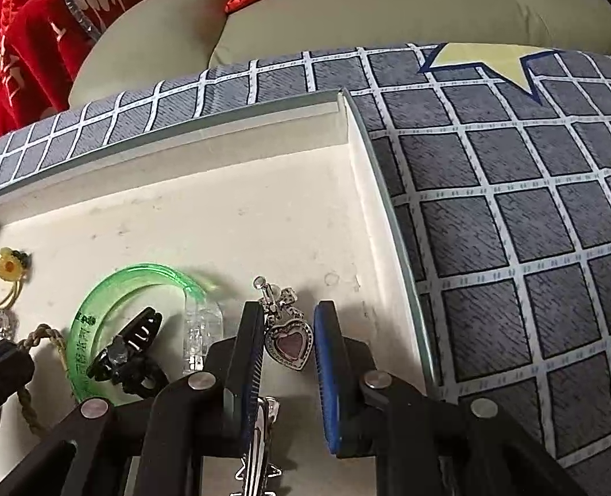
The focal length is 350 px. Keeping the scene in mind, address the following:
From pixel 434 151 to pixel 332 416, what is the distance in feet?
0.465

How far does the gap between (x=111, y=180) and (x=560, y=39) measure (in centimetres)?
59.7

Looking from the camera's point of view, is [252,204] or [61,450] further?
[252,204]

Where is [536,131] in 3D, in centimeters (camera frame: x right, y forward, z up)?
(13.5, 16.5, 6.5)

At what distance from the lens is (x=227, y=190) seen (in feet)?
0.568

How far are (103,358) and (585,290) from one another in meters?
0.206

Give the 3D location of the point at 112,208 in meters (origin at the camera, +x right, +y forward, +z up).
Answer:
(-0.110, 0.181, 0.022)

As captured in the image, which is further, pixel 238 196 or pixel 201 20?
pixel 201 20

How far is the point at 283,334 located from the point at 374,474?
2.45 inches

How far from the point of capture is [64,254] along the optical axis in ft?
0.561

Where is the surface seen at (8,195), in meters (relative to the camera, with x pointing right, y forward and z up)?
(-0.197, 0.173, 0.032)

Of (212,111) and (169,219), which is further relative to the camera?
(212,111)

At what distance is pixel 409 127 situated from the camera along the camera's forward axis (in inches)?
7.04

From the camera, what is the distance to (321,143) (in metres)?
0.172

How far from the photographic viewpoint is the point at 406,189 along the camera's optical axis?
0.160m

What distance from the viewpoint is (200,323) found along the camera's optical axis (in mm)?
132

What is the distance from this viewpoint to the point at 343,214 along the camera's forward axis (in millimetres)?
157

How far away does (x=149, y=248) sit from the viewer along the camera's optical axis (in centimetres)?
16.3

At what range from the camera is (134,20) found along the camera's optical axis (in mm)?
478

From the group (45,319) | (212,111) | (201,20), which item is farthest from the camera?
(201,20)

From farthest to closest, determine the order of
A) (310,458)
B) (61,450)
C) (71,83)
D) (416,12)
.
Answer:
(71,83) > (416,12) > (310,458) > (61,450)

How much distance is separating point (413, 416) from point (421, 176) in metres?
0.122

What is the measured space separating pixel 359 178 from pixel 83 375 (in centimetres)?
15.3
